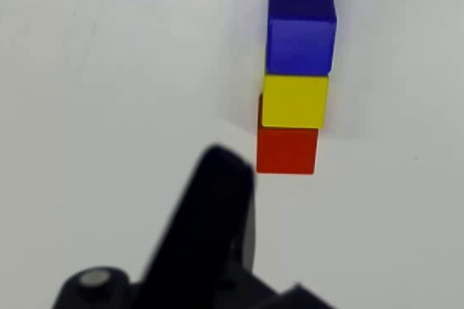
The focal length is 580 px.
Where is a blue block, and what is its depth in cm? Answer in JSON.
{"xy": [303, 19], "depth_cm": 40.8}
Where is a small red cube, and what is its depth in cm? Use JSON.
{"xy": [284, 144], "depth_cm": 47.6}
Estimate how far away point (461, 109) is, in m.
0.521
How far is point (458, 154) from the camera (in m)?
0.554
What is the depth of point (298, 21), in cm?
40.7
